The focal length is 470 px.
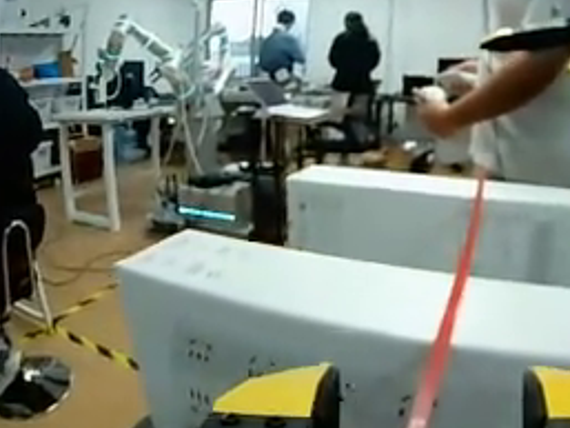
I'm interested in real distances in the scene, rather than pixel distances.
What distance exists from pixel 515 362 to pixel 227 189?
8.661 ft

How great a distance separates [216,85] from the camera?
3190 millimetres

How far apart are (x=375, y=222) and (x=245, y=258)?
0.179 meters

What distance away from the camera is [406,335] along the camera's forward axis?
0.516ft

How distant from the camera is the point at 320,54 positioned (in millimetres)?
5260

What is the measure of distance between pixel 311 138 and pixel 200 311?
3.239 m

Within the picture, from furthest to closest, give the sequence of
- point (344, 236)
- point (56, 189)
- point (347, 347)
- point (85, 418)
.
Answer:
point (56, 189) → point (85, 418) → point (344, 236) → point (347, 347)

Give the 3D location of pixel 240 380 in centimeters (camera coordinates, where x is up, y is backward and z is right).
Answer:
(-7.3, -20.2, -2.3)

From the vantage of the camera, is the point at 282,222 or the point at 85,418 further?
the point at 282,222

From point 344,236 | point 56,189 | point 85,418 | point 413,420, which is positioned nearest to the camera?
point 413,420

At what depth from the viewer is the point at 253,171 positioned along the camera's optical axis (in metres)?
2.863

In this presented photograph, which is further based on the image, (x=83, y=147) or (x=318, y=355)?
(x=83, y=147)

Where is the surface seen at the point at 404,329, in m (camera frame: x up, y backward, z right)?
(-0.042, -0.161, 0.041)

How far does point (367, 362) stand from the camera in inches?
6.55

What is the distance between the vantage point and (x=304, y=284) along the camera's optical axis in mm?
202

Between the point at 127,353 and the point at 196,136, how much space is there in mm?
1601

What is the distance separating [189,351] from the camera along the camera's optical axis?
213 mm

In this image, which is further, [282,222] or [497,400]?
[282,222]

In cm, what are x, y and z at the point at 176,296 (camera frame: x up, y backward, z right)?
(-3.6, -20.6, -5.0)

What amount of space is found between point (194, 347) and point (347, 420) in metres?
0.076

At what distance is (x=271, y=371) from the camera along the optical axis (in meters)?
0.191

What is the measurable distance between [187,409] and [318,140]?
3.203 metres

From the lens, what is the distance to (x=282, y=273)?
0.213 meters
